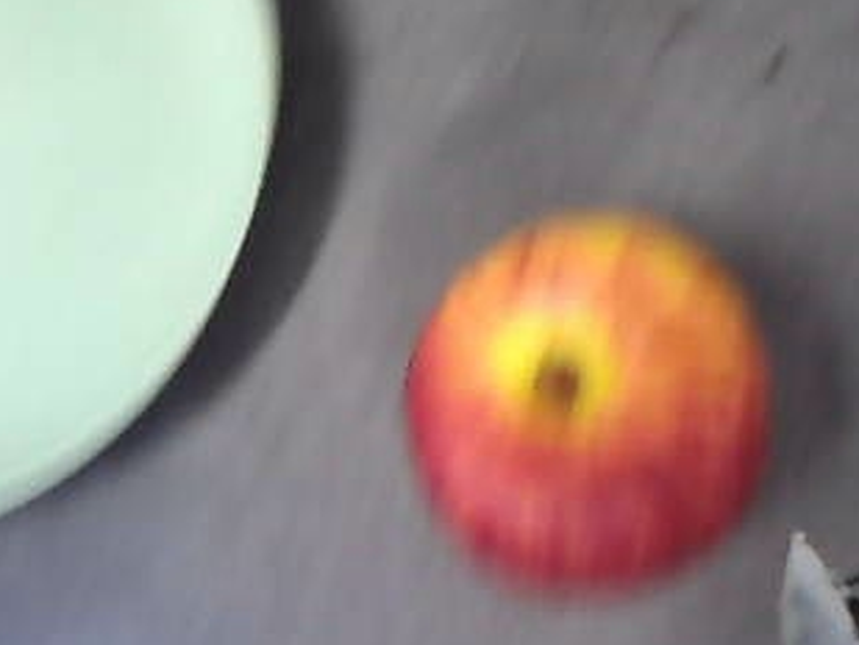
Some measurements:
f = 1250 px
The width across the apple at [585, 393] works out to 7 centimetres.
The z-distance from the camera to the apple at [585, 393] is 23 centimetres.
